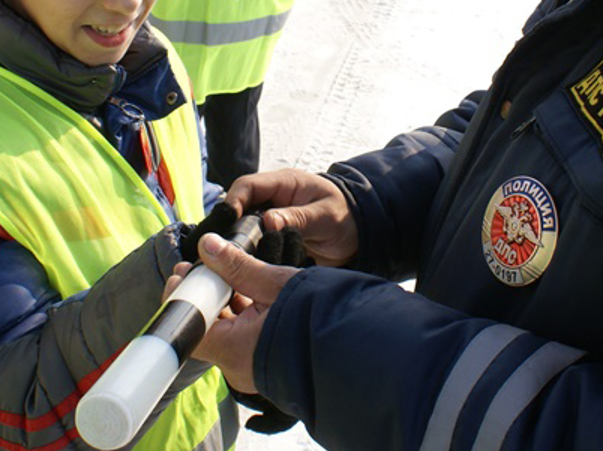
### Where along the depth axis is the child's glove @ [224, 225], counting from the camera? Use a full sentence.
From the viewpoint of this photo, the child's glove @ [224, 225] is 106.3 centimetres away.

